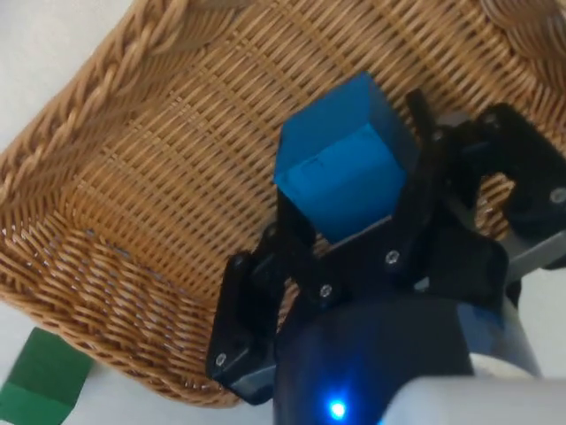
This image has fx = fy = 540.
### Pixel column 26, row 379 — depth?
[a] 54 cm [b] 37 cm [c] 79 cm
[b] 37 cm

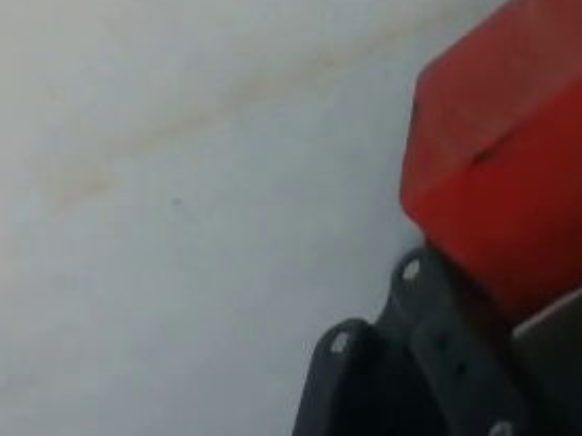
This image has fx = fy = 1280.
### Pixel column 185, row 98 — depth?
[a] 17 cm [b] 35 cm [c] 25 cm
[b] 35 cm

